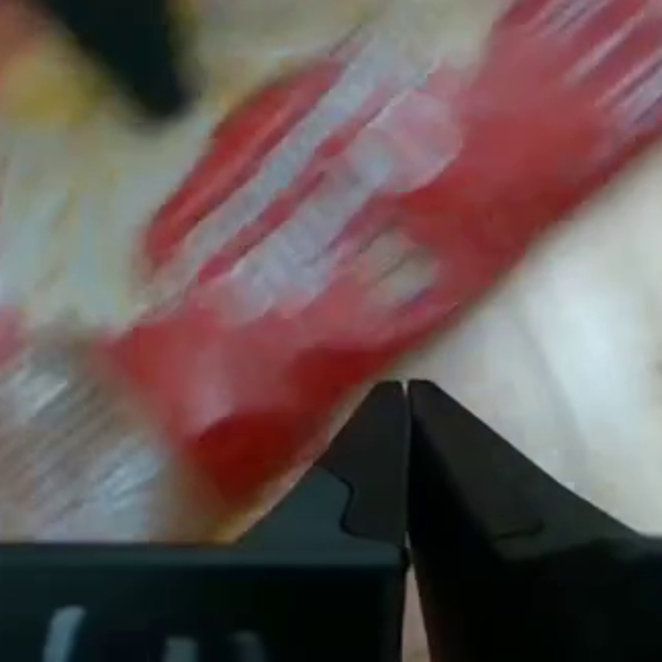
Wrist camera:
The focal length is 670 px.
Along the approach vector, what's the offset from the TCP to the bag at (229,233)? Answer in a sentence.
The remaining forward travel before the fingers are even with the bag at (229,233) is 0.036m.
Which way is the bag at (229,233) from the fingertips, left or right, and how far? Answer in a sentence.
For the fingers to line up with the bag at (229,233), the hand should shift 0.033m left.
